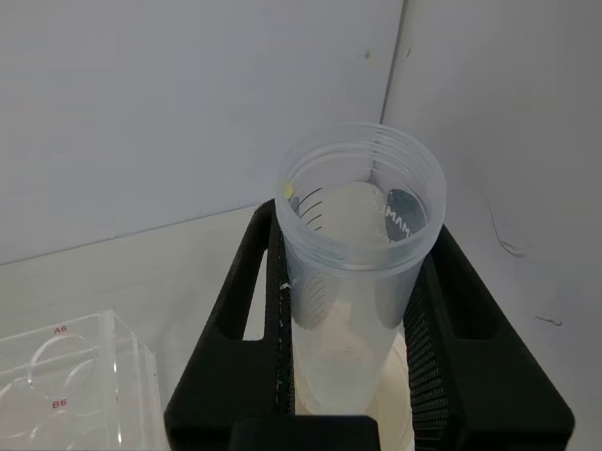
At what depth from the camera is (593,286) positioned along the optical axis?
16.4 centimetres

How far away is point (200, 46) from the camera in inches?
8.93

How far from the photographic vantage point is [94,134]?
0.817 ft

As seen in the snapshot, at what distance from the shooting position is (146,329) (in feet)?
0.951

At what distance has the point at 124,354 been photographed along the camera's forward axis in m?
0.255

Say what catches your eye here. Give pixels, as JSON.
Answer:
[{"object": "empty clear test tube", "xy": [357, 261]}]

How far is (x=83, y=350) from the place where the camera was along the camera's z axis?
0.751 feet

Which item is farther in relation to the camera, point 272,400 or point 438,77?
point 438,77

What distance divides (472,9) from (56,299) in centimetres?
31.1

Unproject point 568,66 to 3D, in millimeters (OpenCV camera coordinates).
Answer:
(96, -57, 152)

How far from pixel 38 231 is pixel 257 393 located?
266 millimetres

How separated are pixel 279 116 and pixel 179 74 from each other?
71mm

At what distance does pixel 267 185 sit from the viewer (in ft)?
1.100

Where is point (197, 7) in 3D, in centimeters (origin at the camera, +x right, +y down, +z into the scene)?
(-5.1, -10.7, 21.0)

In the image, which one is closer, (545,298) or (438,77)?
(545,298)

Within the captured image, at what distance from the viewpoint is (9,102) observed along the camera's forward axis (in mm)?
219

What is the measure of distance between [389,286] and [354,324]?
0.022 meters

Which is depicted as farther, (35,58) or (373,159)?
(35,58)
